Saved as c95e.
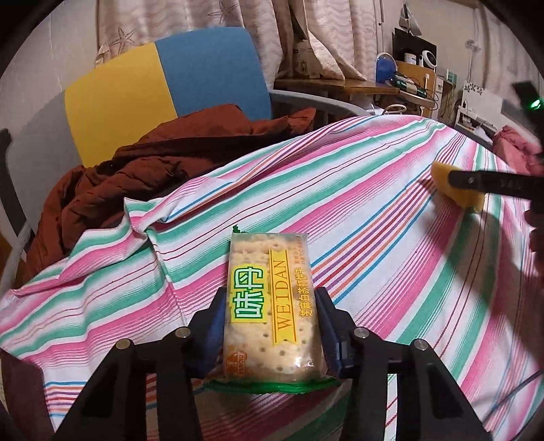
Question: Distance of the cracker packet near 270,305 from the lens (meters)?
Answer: 0.099 m

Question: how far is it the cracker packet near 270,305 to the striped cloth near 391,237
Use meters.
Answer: 0.116 m

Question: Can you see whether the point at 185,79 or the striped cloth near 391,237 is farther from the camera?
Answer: The point at 185,79

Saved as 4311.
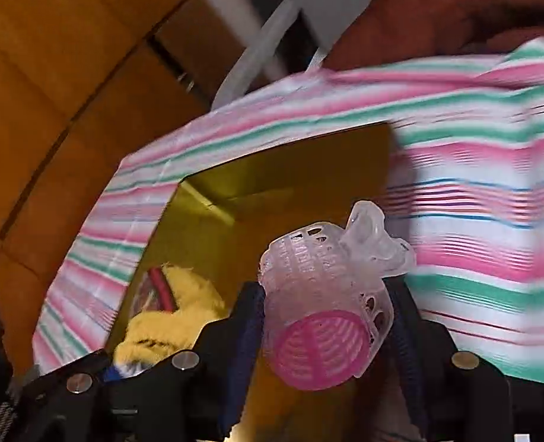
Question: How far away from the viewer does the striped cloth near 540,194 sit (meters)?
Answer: 0.197 m

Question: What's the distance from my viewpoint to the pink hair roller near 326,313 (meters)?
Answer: 0.104 m

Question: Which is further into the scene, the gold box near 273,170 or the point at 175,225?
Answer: The point at 175,225

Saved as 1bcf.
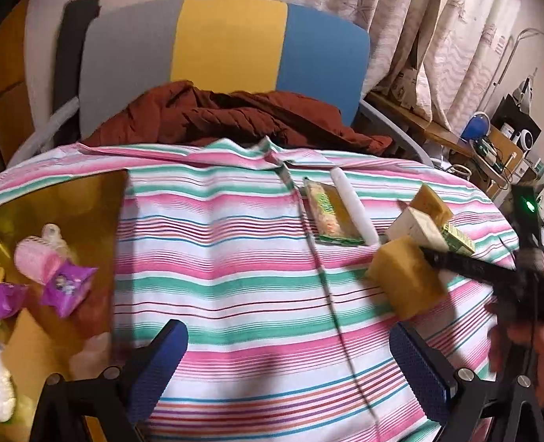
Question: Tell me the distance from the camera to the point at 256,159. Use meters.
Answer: 0.354 m

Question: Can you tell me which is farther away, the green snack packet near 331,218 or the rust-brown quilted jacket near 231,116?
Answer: The rust-brown quilted jacket

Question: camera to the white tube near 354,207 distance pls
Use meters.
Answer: 0.264 m

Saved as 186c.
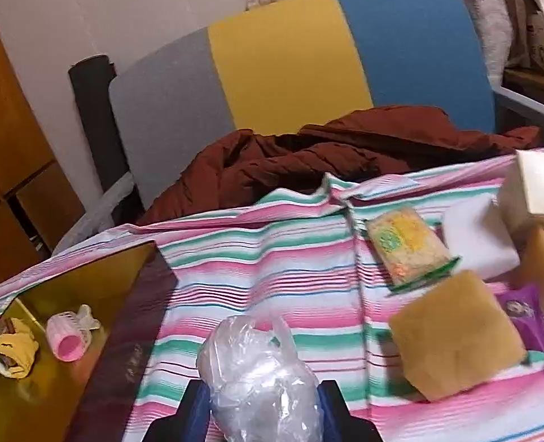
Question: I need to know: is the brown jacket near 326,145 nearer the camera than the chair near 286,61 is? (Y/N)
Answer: Y

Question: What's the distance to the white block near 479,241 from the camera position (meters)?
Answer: 0.247 m

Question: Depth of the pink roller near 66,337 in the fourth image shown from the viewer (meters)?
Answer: 0.291 m

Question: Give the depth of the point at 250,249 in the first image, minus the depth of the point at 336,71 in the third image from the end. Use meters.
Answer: -0.321 m

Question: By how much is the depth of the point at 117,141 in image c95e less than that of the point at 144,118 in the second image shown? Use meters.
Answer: 0.580 m

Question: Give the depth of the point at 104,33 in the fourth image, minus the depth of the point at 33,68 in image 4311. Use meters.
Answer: 0.304 m

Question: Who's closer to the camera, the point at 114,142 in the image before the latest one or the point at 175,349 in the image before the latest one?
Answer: The point at 175,349 in the image before the latest one

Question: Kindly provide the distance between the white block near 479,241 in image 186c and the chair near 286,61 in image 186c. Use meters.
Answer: 0.799 m

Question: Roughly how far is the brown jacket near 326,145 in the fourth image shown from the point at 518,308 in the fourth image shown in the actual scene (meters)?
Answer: 0.431 m

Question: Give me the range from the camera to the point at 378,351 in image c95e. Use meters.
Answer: 0.060 m

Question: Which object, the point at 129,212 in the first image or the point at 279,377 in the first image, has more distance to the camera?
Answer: The point at 129,212 in the first image

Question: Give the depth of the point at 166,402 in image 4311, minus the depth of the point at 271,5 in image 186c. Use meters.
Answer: -0.818 m

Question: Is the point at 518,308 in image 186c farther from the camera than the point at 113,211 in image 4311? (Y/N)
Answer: N

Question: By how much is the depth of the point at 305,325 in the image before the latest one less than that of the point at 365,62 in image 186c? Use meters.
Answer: 0.664 m

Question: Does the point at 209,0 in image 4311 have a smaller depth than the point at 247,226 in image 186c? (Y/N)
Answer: N

